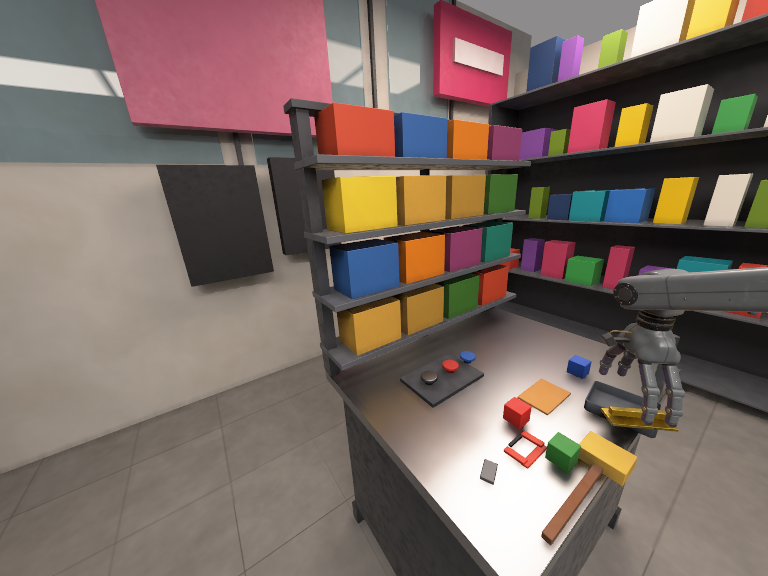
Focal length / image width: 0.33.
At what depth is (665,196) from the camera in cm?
181.2

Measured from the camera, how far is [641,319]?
610 mm

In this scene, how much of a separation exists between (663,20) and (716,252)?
149.7cm

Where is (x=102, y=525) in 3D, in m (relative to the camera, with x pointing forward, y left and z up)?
(1.284, 1.306, -1.102)

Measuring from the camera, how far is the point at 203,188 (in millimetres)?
1639

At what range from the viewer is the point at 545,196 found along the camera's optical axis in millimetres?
2438

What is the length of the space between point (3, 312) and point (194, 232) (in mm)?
972

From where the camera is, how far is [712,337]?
2.004 metres

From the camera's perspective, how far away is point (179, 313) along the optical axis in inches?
73.38

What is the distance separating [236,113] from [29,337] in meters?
1.682

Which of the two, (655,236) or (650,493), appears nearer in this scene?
(650,493)

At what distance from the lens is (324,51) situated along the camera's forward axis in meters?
1.848

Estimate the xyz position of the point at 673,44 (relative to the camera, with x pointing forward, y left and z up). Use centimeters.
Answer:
(158.3, -165.5, 139.2)

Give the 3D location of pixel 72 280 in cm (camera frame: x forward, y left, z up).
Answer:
(154.1, 173.4, 4.2)

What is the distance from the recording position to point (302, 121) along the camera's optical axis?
73.6cm

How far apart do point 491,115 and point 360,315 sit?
258.4cm

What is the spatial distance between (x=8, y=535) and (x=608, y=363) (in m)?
2.545

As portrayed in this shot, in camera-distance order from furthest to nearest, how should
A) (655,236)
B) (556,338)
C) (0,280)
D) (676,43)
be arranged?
(655,236) > (676,43) > (0,280) > (556,338)

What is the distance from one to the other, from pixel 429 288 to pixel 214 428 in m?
1.736

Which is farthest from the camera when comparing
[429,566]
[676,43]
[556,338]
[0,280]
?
[676,43]

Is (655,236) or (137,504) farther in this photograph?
(655,236)

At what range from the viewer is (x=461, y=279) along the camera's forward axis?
114.3 centimetres

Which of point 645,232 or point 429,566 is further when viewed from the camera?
point 645,232
